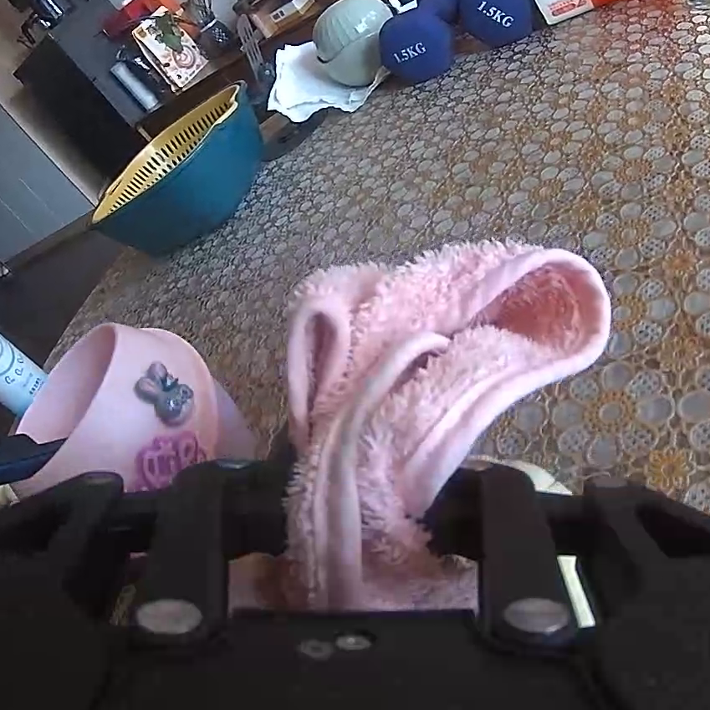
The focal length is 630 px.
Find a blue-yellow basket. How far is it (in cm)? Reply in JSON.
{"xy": [189, 180], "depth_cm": 49.7}
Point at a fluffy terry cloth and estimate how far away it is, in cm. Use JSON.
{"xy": [407, 361], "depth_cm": 10.3}
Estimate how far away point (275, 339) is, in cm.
36.7
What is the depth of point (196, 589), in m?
0.061
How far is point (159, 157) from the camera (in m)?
0.639
